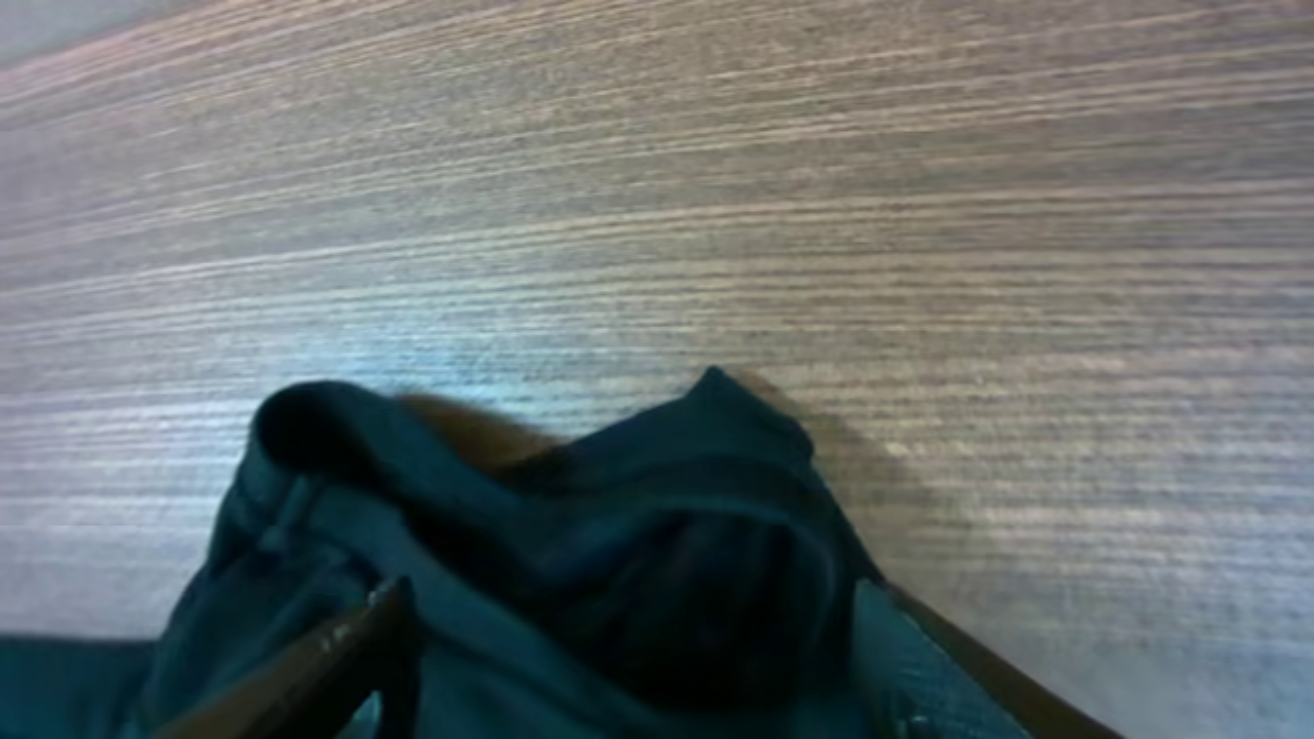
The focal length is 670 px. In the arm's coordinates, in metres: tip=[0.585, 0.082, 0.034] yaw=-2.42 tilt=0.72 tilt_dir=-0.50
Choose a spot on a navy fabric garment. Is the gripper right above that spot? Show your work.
Navy fabric garment: pixel (637, 571)
Where the gripper would land: (698, 593)
Gap right in the image ~ -0.012 m
Gap up in the image ~ 0.003 m
Image right, in the arm's axes = (cos(yaw), sin(yaw)) = (cos(-2.42), sin(-2.42)) = (-0.751, -0.661)
Image up, in the arm's axes = (-sin(yaw), cos(yaw)) = (0.661, -0.751)
Move = gap right * image right + gap up * image up = -0.012 * (-0.751, -0.661) + 0.003 * (0.661, -0.751) = (0.011, 0.006) m
Goal = tip + move = (0.585, 0.082) + (0.011, 0.006) = (0.596, 0.088) m
Distance to move = sqrt(0.011**2 + 0.006**2) = 0.013 m
Lined up (within 0.02 m)? 0.013 < 0.02, so yes
